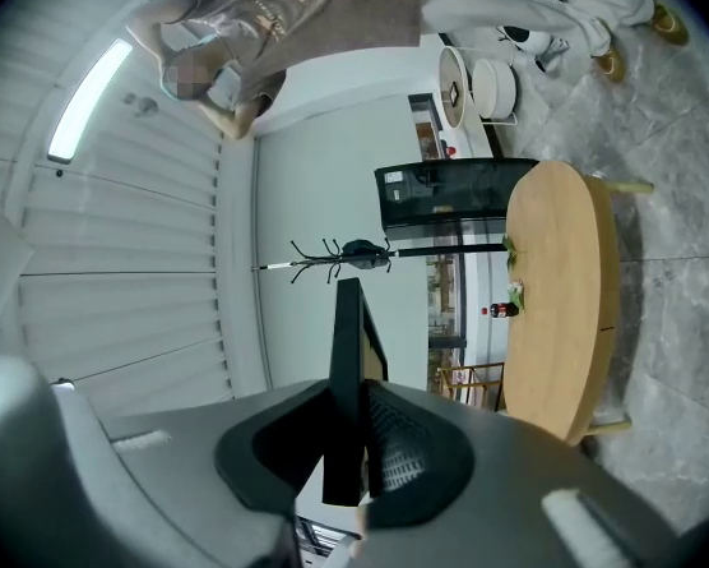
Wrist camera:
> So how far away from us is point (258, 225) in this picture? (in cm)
200.5 cm
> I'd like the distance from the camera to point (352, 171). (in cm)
169.6 cm
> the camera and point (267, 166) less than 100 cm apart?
no
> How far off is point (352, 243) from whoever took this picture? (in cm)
120.1 cm
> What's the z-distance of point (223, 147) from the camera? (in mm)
1785 mm
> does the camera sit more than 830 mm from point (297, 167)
yes
